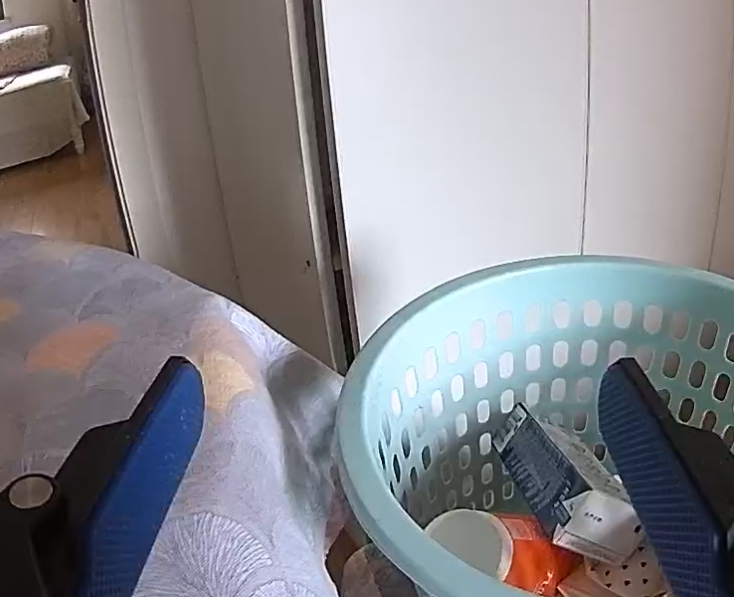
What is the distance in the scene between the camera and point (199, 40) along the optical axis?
3.216 ft

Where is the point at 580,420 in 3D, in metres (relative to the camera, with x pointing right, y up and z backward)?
(0.151, -0.090, -0.416)

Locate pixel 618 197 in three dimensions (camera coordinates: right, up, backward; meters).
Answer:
(0.348, 0.134, -0.793)

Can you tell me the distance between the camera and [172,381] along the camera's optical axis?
0.381ft

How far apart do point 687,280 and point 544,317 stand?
0.10 metres

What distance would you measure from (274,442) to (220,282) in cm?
97.8

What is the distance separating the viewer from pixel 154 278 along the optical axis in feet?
1.20

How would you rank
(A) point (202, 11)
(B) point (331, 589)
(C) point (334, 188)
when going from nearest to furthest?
(B) point (331, 589) < (C) point (334, 188) < (A) point (202, 11)

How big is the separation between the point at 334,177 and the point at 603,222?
1.385ft

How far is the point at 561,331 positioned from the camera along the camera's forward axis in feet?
1.27

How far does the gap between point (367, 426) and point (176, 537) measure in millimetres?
102

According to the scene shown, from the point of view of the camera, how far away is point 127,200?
105.5 cm

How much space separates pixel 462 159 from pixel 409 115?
0.288ft

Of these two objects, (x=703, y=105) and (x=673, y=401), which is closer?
(x=673, y=401)

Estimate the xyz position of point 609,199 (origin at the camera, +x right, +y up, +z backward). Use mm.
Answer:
(331, 130, -785)

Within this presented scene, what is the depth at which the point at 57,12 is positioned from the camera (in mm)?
4078

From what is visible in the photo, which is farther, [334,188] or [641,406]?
[334,188]

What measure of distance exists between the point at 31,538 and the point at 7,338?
300mm

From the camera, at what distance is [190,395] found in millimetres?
122

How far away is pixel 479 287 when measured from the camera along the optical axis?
36.4cm

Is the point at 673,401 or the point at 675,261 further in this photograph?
the point at 675,261

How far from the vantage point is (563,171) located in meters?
0.72

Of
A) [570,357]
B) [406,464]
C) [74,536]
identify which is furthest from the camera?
[570,357]
